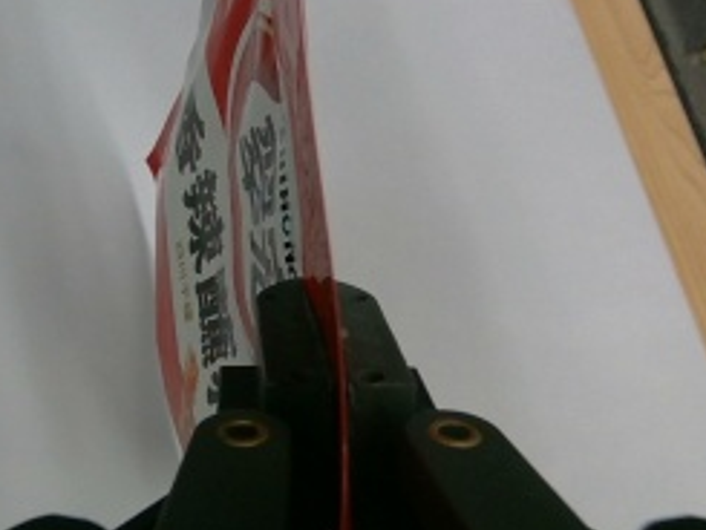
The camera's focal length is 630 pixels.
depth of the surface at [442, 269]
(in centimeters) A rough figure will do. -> 36 centimeters
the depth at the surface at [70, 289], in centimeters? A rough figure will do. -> 28 centimeters
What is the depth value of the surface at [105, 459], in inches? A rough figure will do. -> 10 inches
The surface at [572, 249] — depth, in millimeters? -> 403 millimeters
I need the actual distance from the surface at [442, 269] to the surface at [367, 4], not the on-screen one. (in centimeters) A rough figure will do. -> 17 centimeters
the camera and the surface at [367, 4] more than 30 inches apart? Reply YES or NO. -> NO
